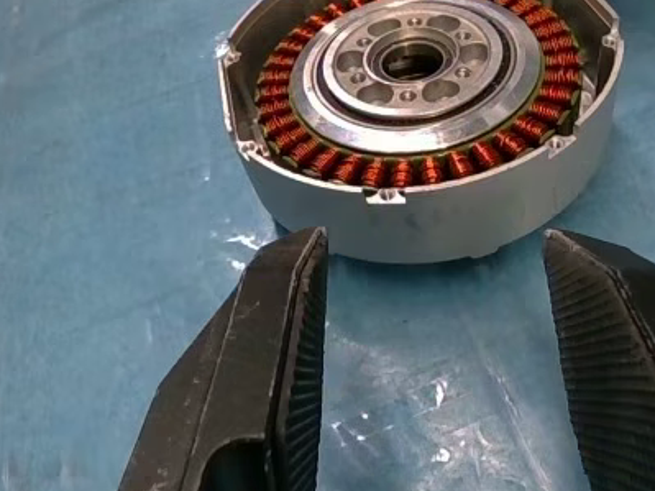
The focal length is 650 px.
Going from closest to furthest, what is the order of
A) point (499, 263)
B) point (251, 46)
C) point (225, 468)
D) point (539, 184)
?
point (225, 468), point (539, 184), point (499, 263), point (251, 46)

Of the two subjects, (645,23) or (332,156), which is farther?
(645,23)

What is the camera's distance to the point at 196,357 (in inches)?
2.88

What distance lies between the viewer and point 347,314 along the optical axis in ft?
0.49

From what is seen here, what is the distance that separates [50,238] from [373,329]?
0.10m

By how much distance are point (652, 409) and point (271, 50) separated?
0.443 feet

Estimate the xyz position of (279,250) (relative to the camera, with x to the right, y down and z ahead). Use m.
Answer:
(-0.007, 0.001, 0.093)

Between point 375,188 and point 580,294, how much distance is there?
5.0cm

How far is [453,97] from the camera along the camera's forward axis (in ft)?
0.46

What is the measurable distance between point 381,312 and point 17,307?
0.312ft

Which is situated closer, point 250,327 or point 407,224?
point 250,327

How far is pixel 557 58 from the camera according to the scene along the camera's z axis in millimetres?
144

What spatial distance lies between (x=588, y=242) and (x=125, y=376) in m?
0.10

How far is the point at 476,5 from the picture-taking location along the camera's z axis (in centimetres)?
15.9

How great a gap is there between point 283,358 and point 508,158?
0.267ft

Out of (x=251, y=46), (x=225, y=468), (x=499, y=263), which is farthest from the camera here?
(x=251, y=46)

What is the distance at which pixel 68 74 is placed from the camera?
9.14 inches

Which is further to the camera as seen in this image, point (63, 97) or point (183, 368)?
point (63, 97)

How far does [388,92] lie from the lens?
148mm

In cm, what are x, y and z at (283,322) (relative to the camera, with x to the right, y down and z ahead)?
(-0.5, 0.9, 7.5)

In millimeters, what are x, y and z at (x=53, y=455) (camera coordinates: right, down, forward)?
(-58, 44, 146)

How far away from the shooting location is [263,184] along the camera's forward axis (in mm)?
140

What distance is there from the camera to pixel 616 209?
0.15 metres
